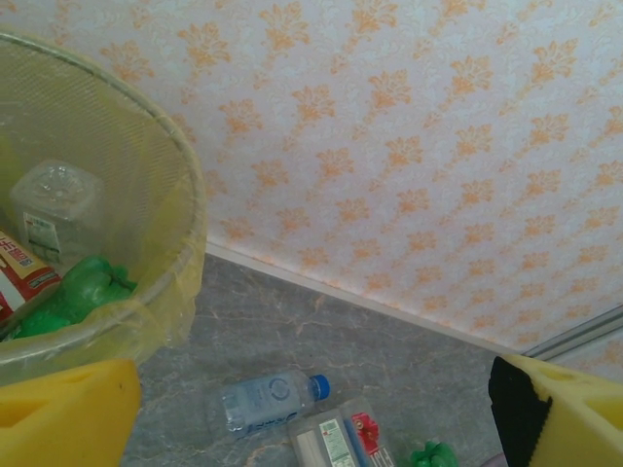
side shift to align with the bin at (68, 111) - 20.9 cm to the left
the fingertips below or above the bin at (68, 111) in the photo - below
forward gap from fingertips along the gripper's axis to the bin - 26.6 cm
